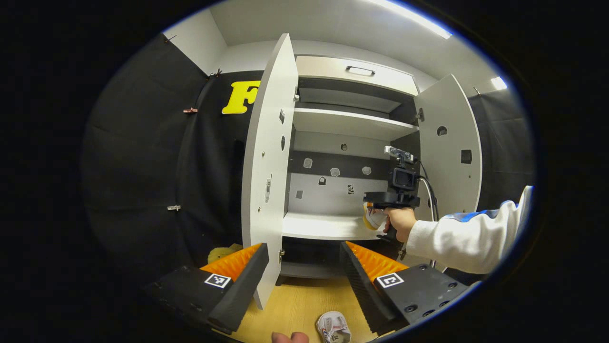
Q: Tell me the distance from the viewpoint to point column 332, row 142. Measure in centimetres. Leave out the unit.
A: 72.4
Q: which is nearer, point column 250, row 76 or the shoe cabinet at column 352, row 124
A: shoe cabinet at column 352, row 124
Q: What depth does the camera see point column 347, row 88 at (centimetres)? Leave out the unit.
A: 50.1
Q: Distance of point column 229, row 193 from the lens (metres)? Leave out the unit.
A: 0.834
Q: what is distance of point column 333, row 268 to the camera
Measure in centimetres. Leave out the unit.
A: 48.8
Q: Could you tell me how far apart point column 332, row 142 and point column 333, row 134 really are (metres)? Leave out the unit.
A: 0.048
